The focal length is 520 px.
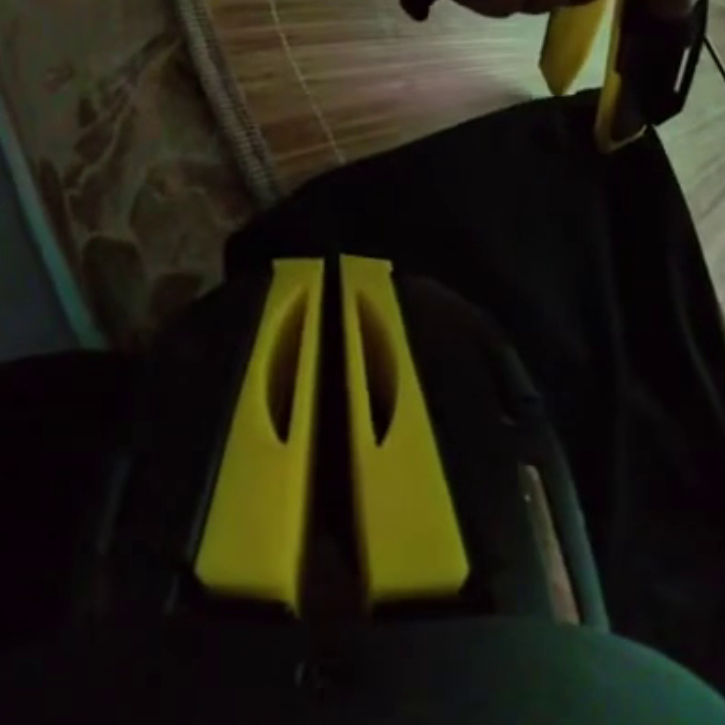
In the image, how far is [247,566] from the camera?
0.209 feet

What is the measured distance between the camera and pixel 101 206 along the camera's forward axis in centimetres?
21.3

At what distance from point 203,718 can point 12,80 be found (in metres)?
0.335

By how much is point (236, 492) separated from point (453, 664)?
0.037 metres

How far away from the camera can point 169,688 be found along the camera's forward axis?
4.8cm

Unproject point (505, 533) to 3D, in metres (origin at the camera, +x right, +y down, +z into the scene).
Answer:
(0.020, 0.024, 0.069)

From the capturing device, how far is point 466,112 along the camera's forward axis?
25.2 centimetres

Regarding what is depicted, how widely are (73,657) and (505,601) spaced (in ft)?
0.170

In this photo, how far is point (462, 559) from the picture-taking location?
2.61 inches

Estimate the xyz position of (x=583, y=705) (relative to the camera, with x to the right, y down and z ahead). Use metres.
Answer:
(0.024, 0.038, 0.047)

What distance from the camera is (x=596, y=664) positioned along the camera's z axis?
5.0 centimetres

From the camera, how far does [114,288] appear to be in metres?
0.230

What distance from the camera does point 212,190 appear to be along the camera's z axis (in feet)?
0.602

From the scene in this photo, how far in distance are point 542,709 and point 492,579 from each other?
0.063 ft

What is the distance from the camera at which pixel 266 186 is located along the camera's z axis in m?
0.181

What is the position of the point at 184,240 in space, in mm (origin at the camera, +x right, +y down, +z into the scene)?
(-71, -48, 194)
